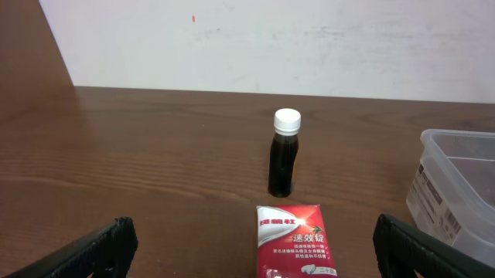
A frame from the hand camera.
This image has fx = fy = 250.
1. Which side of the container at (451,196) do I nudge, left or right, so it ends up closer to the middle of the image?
right
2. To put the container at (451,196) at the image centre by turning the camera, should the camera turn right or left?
right
